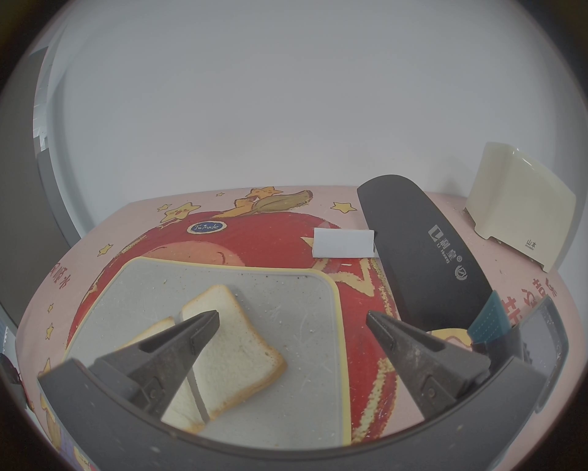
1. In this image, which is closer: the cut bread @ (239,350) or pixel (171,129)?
the cut bread @ (239,350)
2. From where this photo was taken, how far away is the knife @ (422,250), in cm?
9.3 cm
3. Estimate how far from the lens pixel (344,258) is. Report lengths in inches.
6.0 in
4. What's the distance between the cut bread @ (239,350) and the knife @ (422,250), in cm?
14.1 cm
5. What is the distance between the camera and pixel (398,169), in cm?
31.4 cm
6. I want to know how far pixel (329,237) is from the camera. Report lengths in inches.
5.8 in
